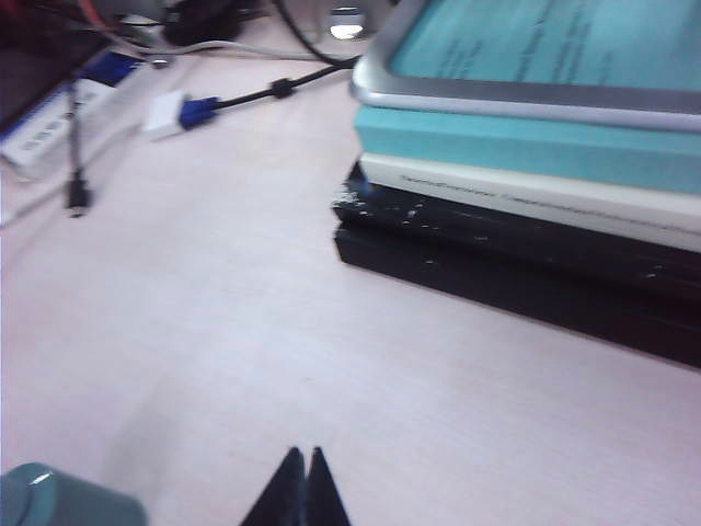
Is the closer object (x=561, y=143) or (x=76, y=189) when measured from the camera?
(x=561, y=143)

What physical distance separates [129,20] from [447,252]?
23.54 inches

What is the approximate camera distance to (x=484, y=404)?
27.2cm

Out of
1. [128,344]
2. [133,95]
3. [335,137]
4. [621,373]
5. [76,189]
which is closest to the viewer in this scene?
[621,373]

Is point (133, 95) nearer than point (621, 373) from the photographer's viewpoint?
No

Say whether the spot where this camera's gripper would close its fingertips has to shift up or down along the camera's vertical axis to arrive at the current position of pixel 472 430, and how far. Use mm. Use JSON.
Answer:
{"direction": "down", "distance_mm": 53}

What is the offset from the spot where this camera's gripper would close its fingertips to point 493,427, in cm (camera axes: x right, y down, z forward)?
(8.1, 5.1, 16.8)

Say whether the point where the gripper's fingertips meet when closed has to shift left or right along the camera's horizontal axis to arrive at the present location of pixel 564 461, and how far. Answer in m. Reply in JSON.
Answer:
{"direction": "right", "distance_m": 0.111}

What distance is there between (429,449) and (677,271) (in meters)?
0.15

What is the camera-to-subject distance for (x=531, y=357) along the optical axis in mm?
280

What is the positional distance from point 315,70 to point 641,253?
0.39m

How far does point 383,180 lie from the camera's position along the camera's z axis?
1.039 ft

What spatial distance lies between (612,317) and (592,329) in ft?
0.06

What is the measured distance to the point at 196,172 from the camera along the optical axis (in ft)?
1.56

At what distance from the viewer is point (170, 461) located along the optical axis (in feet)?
1.00

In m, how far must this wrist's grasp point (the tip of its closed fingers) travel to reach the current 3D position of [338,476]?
0.19

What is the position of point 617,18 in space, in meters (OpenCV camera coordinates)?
(0.144, -0.134, 0.276)

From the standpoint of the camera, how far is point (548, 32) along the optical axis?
28.6cm

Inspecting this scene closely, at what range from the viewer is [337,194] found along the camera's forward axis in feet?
1.09

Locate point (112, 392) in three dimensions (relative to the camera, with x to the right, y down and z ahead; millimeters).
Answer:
(-170, 92, 349)

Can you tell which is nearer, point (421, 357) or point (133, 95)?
point (421, 357)

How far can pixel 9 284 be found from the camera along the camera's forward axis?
45.6cm

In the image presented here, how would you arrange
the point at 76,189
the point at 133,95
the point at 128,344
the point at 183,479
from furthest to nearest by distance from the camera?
the point at 133,95 → the point at 76,189 → the point at 128,344 → the point at 183,479

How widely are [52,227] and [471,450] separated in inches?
17.54

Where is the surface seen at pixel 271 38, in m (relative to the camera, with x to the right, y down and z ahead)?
(-0.102, -0.264, 0.593)

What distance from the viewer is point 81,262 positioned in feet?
1.46

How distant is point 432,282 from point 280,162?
20.4cm
